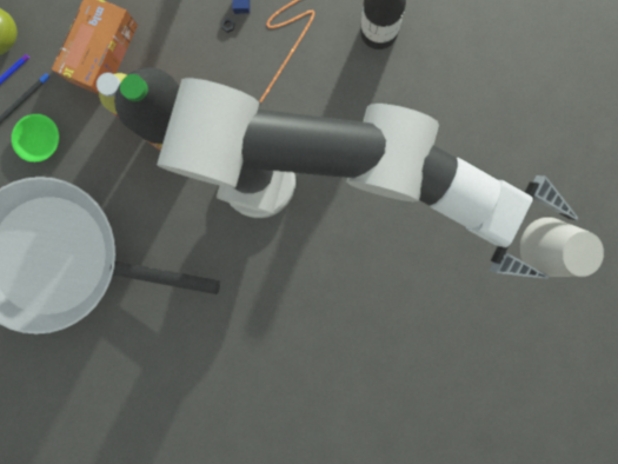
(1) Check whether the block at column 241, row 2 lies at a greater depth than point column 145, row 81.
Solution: yes
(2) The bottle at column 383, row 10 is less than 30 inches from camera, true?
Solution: no
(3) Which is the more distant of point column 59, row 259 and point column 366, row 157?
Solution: point column 59, row 259
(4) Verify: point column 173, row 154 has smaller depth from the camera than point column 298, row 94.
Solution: yes
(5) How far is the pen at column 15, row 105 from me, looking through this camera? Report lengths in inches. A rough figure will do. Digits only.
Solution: 49
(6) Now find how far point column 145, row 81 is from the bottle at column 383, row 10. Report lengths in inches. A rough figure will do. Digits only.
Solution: 14
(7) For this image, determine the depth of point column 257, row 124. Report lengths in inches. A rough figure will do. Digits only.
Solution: 32
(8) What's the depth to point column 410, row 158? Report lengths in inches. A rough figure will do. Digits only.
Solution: 35
